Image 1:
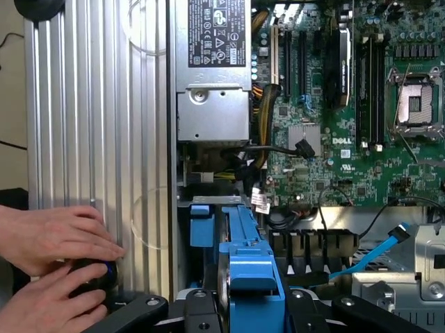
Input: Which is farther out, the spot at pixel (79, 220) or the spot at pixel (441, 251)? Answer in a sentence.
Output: The spot at pixel (79, 220) is more distant.
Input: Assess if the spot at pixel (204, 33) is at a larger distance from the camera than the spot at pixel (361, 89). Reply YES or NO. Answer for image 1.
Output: NO
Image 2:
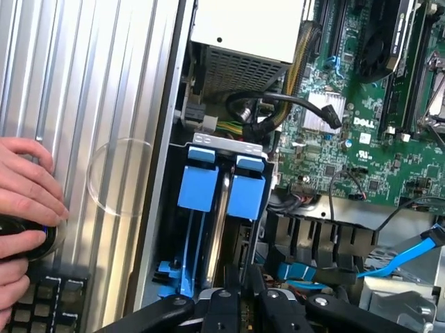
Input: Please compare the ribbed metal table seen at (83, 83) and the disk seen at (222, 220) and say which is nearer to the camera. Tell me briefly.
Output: The disk, I think.
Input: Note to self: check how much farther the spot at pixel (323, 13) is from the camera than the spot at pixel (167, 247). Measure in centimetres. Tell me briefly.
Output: Approximately 8.3 centimeters.
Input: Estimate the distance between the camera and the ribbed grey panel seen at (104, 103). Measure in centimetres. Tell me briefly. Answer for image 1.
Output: About 41.8 centimeters from the camera.
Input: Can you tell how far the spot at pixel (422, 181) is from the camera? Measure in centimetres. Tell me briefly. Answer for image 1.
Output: Depth: 38.6 centimeters.
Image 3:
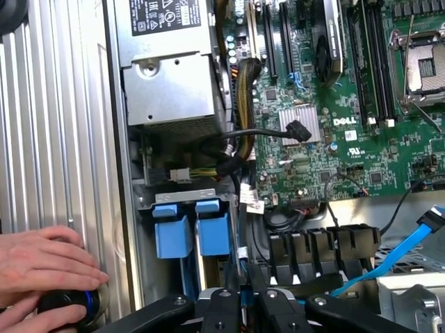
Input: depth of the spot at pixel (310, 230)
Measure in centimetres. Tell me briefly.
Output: 27.4 centimeters, roughly.
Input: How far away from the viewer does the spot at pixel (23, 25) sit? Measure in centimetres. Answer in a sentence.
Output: The depth is 39.0 centimeters.
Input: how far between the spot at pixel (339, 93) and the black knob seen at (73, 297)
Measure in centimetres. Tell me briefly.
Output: Roughly 40.2 centimeters in a straight line.
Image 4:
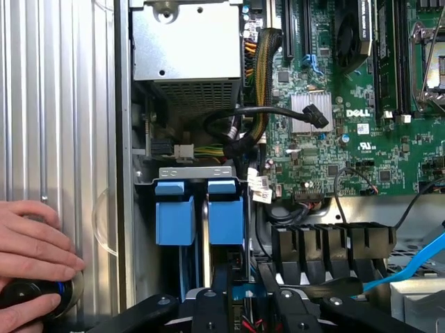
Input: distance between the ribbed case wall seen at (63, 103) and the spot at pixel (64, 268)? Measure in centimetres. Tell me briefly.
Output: ~19.4 centimeters
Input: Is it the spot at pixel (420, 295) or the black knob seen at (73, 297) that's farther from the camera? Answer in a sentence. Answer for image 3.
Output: The black knob seen at (73, 297) sits farther back.
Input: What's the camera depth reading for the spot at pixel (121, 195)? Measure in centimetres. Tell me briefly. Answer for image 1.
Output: 42.1 centimeters from the camera.
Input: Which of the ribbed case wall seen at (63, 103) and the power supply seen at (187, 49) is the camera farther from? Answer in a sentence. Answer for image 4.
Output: My answer is the ribbed case wall.
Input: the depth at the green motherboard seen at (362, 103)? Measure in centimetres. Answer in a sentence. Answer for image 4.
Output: I'd estimate 30.8 centimeters.
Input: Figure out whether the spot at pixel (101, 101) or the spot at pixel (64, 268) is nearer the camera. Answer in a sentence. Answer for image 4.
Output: The spot at pixel (64, 268) is nearer.
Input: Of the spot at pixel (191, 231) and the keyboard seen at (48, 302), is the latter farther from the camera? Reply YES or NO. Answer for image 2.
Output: YES
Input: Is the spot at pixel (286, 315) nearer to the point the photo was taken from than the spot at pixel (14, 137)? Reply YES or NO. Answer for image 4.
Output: YES
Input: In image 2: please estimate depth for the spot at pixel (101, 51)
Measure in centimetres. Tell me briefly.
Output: Roughly 31.6 centimeters from the viewpoint.
